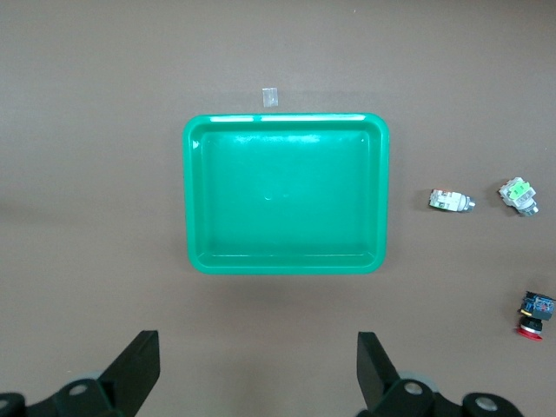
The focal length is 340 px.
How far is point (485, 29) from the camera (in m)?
0.537
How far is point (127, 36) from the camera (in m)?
0.548
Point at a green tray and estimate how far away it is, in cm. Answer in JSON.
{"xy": [287, 190], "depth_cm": 58.2}
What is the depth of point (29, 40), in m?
0.552
